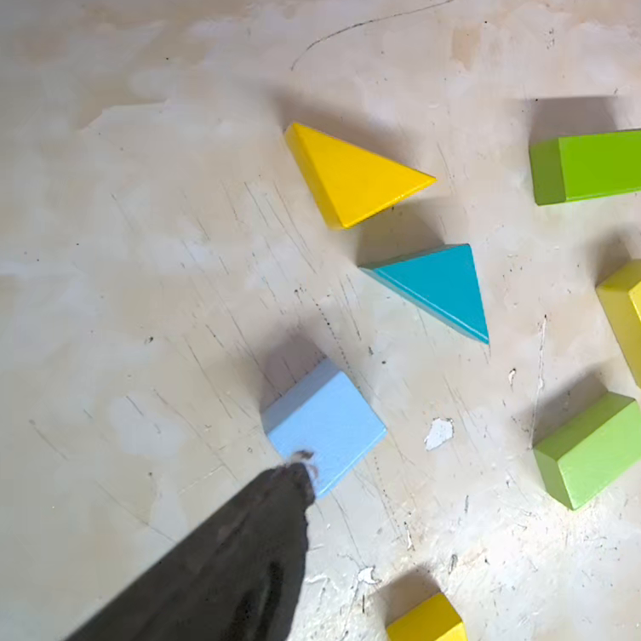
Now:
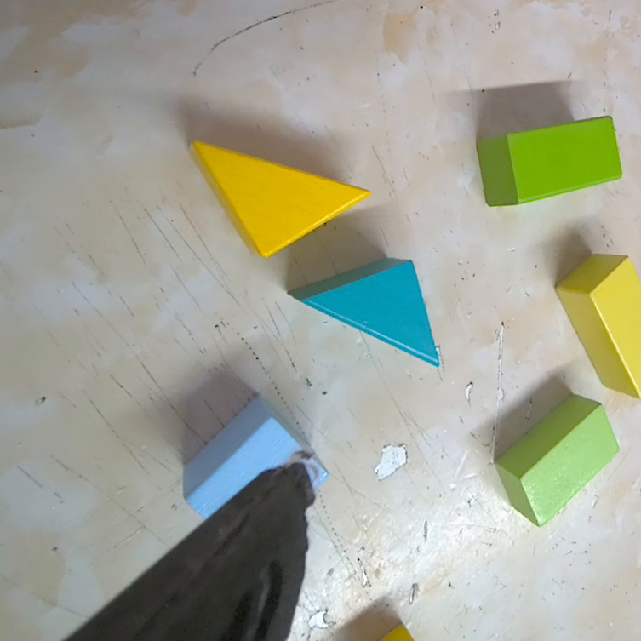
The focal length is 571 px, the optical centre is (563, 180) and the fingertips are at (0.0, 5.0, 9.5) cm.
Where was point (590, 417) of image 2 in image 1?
[624, 411]
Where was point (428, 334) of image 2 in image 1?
[481, 315]
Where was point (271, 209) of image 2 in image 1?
[351, 186]
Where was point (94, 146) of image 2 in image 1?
[208, 125]
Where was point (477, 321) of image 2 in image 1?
[523, 311]
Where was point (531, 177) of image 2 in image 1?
[578, 178]
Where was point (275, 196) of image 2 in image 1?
[355, 174]
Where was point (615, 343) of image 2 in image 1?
out of view
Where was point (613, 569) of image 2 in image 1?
out of view
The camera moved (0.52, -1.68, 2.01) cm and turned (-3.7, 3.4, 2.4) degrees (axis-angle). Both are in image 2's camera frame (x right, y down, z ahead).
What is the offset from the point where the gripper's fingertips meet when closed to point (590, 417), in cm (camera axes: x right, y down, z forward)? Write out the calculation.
Same point in image 1: (624, 411)
Lens distortion: small
Without the rotation = (624, 411) rotated by (3.7, -3.4, -2.4) degrees = (597, 366)
Disparity in y = 366 - 417 = -51 px
Pixels from centre = 366 - 180 = 186 px
Depth = (focal length * move down - pixels from centre * move ahead) / disparity = (571 * (-1.68) - 186 * 2.01) / (-51) = (-959.28 - 373.86) / (-51) = -1333.14 / (-51) = 26.1 cm
Right of the camera ~ 1.2 cm
Down from the camera ~ 10.2 cm
Offset = (right, down, depth) - fingertips = (1.2, 10.2, 26.1) - (0.0, 5.0, 9.5) = (1.2, 5.2, 16.6) cm
Between the fingers? no
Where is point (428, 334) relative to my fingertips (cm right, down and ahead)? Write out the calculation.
Same point in image 1: (481, 315)
Lens distortion: small
Without the rotation = (481, 315) rotated by (3.7, -3.4, -2.4) degrees = (452, 282)
Disparity in y = 282 - 334 = -52 px
Pixels from centre = 282 - 180 = 102 px
Depth = (focal length * move down - pixels from centre * move ahead) / disparity = (571 * (-1.68) - 102 * 2.01) / (-52) = (-959.28 - 205.02) / (-52) = -1164.3 / (-52) = 22.4 cm
Right of the camera ~ -5.3 cm
Down from the camera ~ 5.6 cm
Offset = (right, down, depth) - fingertips = (-5.3, 5.6, 22.4) - (0.0, 5.0, 9.5) = (-5.3, 0.6, 12.9) cm
Between the fingers? no
